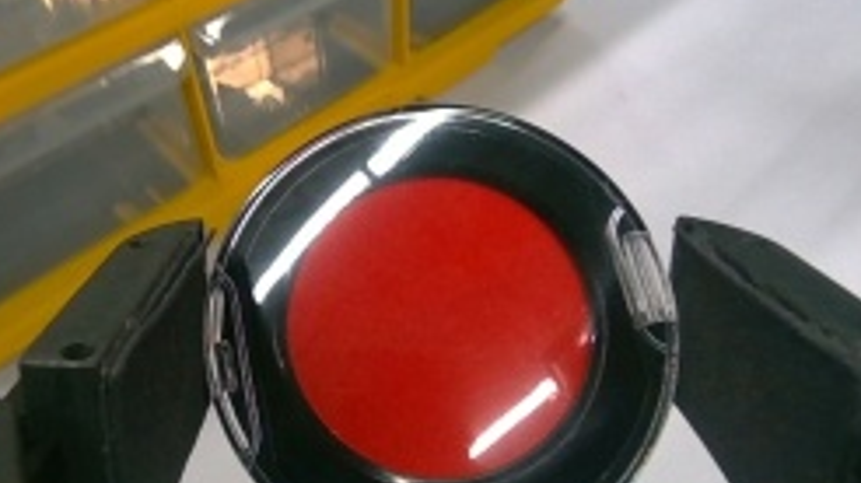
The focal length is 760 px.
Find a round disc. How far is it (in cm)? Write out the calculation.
Location: (442, 334)
Opposite edges: (219, 406), (631, 282)
Span in the image = sqrt((631 - 219)^2 + (406 - 282)^2) = 430 px
Actual span ≈ 4.7 cm
Depth = focal length * actual span / span in the image = 760 * 4.7 / 430 = 8.3 cm
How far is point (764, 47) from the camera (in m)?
0.44
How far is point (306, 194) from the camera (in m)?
0.09
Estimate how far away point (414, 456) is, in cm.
7.9
